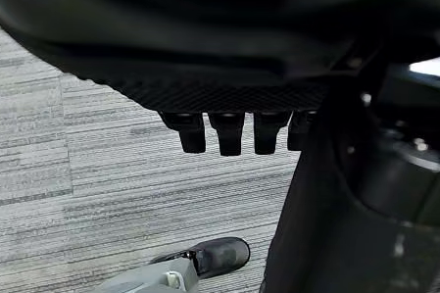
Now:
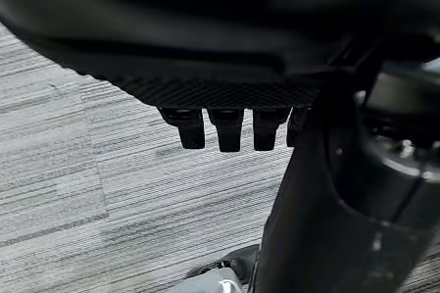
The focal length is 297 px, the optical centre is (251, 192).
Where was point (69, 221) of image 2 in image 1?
[29, 194]
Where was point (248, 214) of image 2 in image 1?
[222, 205]
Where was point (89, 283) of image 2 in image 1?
[45, 261]
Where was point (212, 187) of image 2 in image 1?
[187, 173]
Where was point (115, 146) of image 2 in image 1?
[88, 119]
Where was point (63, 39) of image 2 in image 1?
on the gripper
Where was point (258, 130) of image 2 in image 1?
on the gripper
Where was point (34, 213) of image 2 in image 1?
out of view
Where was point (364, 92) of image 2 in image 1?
on the gripper
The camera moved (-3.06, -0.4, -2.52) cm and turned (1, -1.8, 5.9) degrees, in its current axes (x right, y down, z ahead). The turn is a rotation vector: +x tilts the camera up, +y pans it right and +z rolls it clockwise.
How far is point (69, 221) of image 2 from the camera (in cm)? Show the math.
In image 1: (29, 194)
Lens distortion: small
Corrected for the turn = (29, 194) rotated by (-1, 1.8, -5.9) degrees = (45, 221)
Parallax in x = 45 - 69 = -24 px
Pixels from centre = 45 - 251 = -206 px
Depth = (focal length × move right - pixels from centre × move ahead) / parallax = (297 × (-3.06) - (-206) × (-2.52)) / (-24) = (-908.82 - 519.12) / (-24) = -1427.94 / (-24) = 59.5 cm
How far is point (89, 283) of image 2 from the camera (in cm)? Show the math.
In image 1: (45, 261)
Lens distortion: small
Corrected for the turn = (45, 261) rotated by (-1, 1.8, -5.9) degrees = (66, 285)
Parallax in x = 66 - 89 = -23 px
Pixels from centre = 66 - 251 = -185 px
Depth = (focal length × move right - pixels from centre × move ahead) / parallax = (297 × (-3.06) - (-185) × (-2.52)) / (-23) = (-908.82 - 466.2) / (-23) = -1375.02 / (-23) = 59.8 cm
